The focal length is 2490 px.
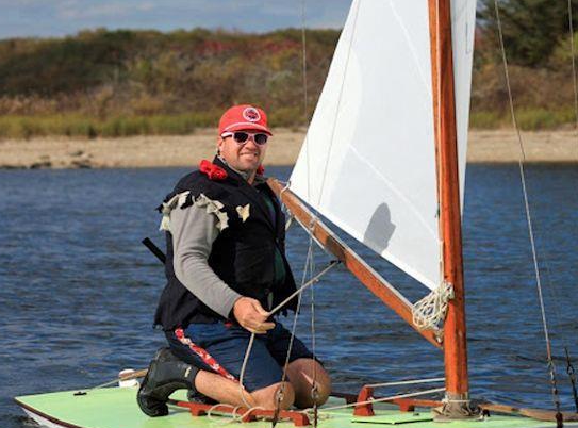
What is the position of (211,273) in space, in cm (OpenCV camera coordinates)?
(-43, 33, 1394)

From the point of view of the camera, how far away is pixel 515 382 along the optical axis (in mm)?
19241

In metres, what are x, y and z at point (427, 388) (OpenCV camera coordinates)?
(1.04, 1.31, 18.71)

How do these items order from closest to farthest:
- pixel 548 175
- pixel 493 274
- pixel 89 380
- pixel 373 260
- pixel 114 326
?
pixel 89 380, pixel 114 326, pixel 493 274, pixel 373 260, pixel 548 175

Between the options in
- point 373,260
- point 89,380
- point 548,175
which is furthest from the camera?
point 548,175

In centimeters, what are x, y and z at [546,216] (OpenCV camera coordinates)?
(460, 5, 4447)

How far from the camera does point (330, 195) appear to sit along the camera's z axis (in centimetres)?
1407

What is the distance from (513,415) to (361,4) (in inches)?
97.0

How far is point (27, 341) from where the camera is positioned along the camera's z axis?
76.7ft

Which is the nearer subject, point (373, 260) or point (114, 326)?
point (114, 326)

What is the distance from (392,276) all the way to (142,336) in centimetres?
967

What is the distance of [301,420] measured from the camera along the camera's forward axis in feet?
45.5

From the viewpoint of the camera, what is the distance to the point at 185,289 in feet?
47.2

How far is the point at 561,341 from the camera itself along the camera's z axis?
2288cm

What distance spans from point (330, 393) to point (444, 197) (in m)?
2.17

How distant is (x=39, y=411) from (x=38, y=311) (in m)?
10.6

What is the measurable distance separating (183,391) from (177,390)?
0.84 meters

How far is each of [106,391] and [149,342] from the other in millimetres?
6287

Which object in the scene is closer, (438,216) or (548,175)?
(438,216)

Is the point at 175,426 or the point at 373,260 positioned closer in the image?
the point at 175,426

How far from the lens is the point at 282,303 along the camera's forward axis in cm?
1411

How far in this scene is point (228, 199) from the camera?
1426cm

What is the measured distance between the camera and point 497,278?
30.4 meters
